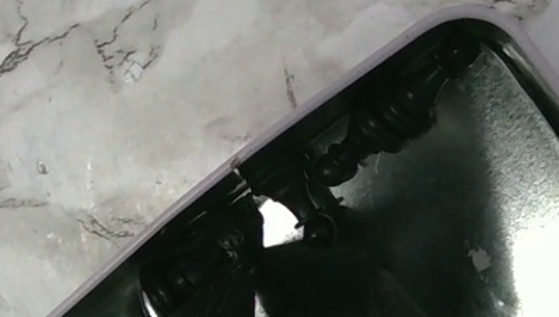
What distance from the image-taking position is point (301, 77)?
0.152m

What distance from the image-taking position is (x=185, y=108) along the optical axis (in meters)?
0.162

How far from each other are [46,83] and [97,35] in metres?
0.020

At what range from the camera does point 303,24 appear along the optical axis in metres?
0.151

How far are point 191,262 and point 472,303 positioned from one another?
0.228 feet

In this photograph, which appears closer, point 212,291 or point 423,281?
point 212,291

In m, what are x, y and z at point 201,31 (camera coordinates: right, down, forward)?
(-0.019, -0.032, 0.158)

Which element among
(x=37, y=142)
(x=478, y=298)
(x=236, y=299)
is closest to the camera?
(x=236, y=299)

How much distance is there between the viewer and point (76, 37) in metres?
0.169

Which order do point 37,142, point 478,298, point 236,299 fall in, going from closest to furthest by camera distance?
point 236,299
point 478,298
point 37,142

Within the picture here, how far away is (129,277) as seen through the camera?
0.490 ft

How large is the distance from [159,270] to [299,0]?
73mm

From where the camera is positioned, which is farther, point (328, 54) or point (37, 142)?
point (37, 142)

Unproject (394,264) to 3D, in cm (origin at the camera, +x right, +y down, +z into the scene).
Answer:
(2.9, 2.6, 14.8)

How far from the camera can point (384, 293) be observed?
11.8cm

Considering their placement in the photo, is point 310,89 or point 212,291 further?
point 310,89

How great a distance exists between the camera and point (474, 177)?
0.460 ft

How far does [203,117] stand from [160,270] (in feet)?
0.133

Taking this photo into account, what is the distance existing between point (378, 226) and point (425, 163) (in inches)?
0.76

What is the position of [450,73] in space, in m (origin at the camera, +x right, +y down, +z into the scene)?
(0.037, -0.018, 0.130)

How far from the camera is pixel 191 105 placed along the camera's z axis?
161 mm

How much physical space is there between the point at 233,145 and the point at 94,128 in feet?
0.131

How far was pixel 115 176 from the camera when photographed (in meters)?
0.170
